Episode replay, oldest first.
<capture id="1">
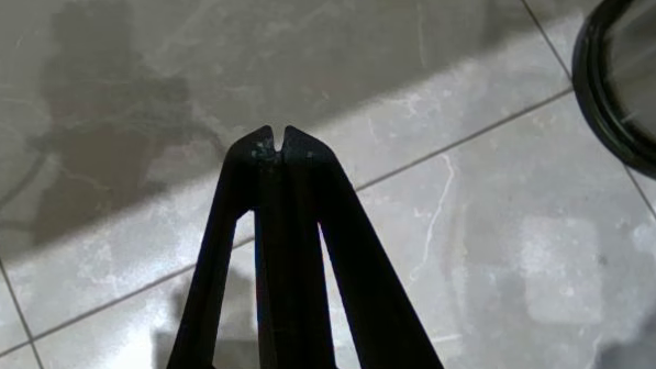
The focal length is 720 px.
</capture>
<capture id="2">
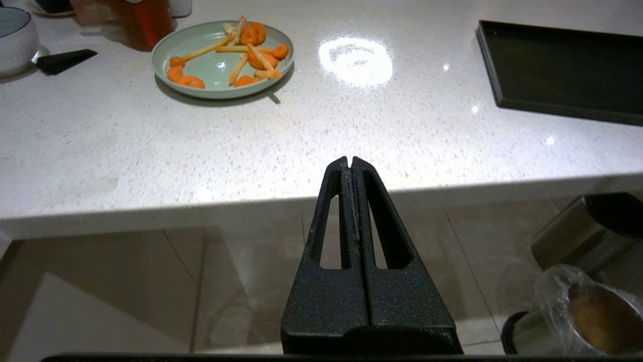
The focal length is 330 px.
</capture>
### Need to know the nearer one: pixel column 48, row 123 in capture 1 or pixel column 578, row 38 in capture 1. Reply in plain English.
It's pixel column 48, row 123 in capture 1.

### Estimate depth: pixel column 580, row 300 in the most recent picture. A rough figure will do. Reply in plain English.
That's 88 cm.

